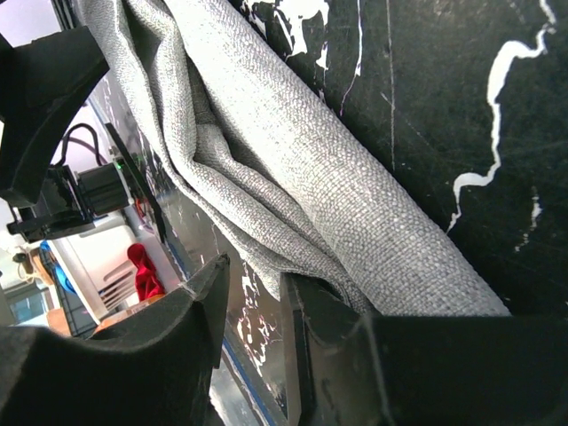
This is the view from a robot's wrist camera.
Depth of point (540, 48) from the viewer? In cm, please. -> It's roughly 5.8cm from the lens.
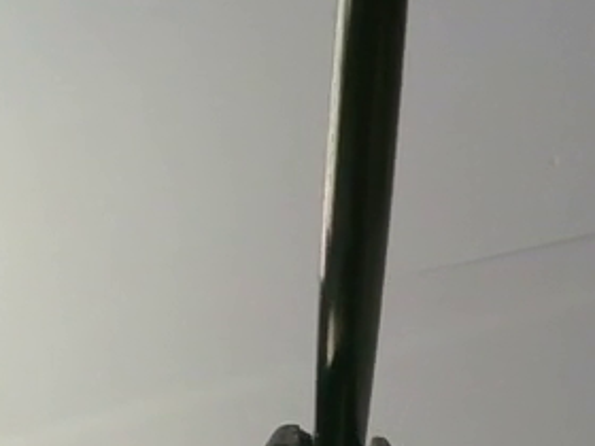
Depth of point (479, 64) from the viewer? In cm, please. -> It's roughly 50.5cm from the lens.
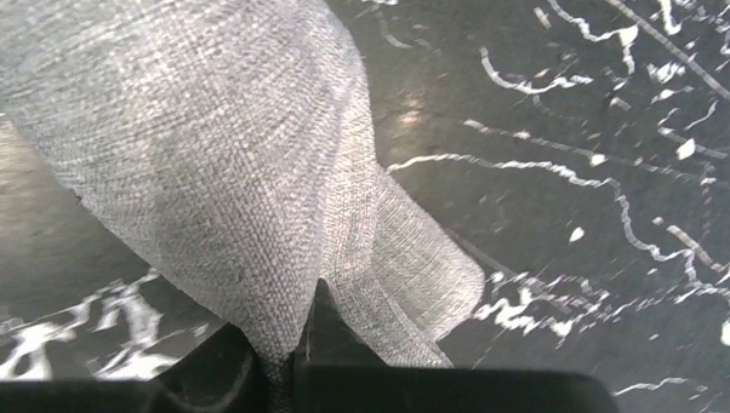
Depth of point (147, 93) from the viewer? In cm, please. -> It's roughly 8.4cm from the lens.
